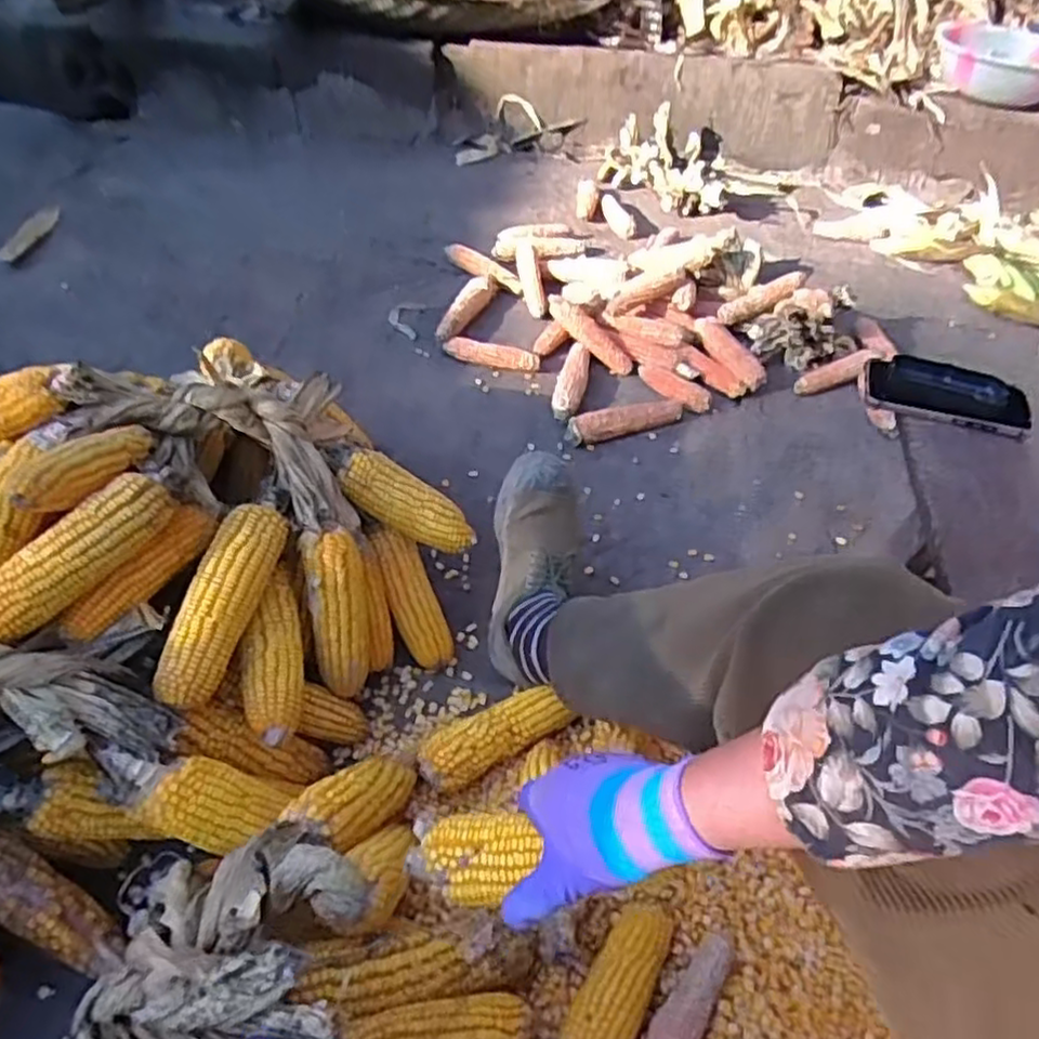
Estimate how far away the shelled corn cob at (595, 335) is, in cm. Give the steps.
Edges: (549, 296), (629, 374)
True size parallel to the image plane ≈ 18.5 cm
Size in the image = √((629 − 549)² + (374 − 296)²) = 112 px
Focal length ≈ 770 px
Distance from the camera = focal length × true size ÷ size in the image = 770 × 18.5 ÷ 112 = 127.2 cm
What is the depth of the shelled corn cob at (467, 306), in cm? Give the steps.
Edges: (492, 278), (437, 341)
True size parallel to the image plane ≈ 14.8 cm
Size in the image = √((492 − 437)² + (341 − 278)²) = 84 px
Distance from the camera = focal length × true size ÷ size in the image = 770 × 14.8 ÷ 84 = 135.7 cm
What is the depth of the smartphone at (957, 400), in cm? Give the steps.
Edges: (863, 375), (1030, 410)
True size parallel to the image plane ≈ 17.4 cm
Size in the image = √((1030 − 863)² + (410 − 375)²) = 171 px
Distance from the camera = focal length × true size ÷ size in the image = 770 × 17.4 ÷ 171 = 78.4 cm
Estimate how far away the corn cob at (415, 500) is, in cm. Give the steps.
Edges: (342, 462), (470, 547)
True size parallel to the image plane ≈ 16.2 cm
Size in the image = √((470 − 342)² + (547 − 462)²) = 154 px
Distance from the camera = focal length × true size ÷ size in the image = 770 × 16.2 ÷ 154 = 81.0 cm
